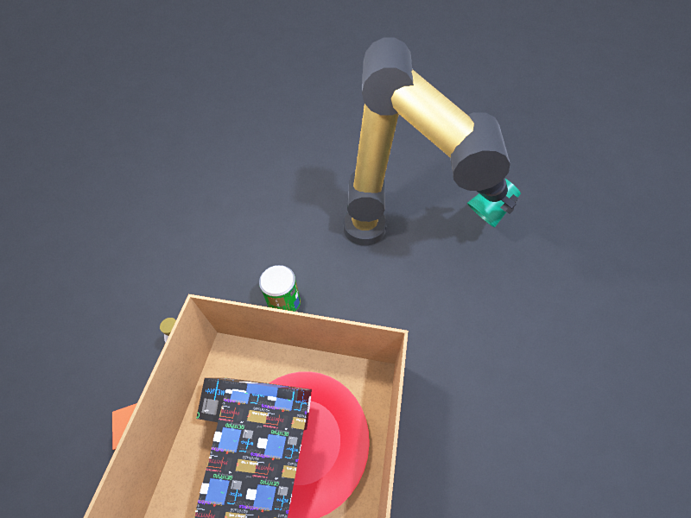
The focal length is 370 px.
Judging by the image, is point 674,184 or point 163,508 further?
point 674,184

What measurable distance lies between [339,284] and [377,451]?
0.361 metres

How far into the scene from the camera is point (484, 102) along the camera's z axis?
4.175ft

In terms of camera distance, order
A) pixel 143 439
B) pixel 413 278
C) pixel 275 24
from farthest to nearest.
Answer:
pixel 275 24
pixel 413 278
pixel 143 439

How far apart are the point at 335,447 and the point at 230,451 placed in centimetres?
20.3

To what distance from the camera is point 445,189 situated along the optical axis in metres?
1.049

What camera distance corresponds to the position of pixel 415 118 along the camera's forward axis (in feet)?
1.980

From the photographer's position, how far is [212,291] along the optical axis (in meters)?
0.876

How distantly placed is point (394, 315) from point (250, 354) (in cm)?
32.3

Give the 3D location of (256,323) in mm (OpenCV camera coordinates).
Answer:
(-172, 125, 725)

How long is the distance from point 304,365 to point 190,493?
292 mm

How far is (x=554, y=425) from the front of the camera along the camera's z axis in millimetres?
708

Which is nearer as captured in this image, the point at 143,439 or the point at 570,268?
the point at 143,439

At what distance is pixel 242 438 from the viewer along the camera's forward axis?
577 millimetres

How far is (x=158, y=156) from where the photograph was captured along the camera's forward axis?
113.7cm

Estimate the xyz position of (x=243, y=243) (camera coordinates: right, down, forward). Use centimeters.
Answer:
(-26.2, -4.1, 95.3)

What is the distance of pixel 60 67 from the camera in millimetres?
1421
